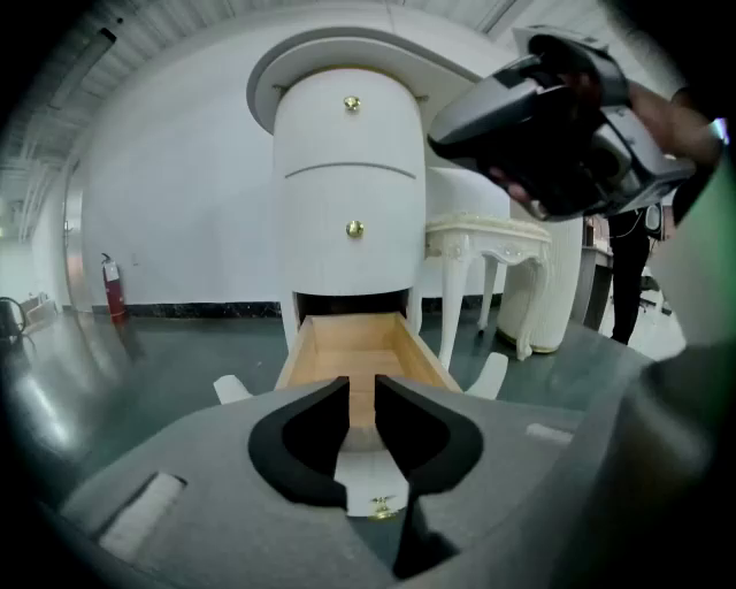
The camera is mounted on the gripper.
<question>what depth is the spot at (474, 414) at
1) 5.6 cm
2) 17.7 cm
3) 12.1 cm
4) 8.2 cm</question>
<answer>1</answer>
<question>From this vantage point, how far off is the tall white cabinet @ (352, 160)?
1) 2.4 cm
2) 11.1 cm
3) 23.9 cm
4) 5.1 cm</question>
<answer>3</answer>
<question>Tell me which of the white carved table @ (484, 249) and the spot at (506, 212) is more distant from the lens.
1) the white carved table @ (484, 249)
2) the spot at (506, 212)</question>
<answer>2</answer>
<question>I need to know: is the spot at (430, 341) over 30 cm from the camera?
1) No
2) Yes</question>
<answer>2</answer>
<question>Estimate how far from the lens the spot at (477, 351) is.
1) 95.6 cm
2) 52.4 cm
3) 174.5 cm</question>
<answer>2</answer>
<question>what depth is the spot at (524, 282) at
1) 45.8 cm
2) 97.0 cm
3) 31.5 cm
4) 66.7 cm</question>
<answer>1</answer>
